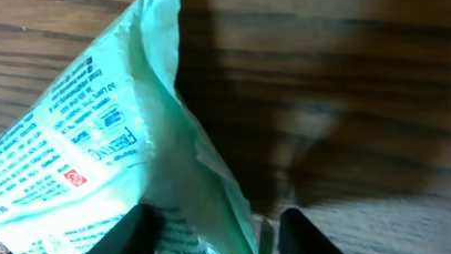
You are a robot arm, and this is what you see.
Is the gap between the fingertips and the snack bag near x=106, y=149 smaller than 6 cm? yes
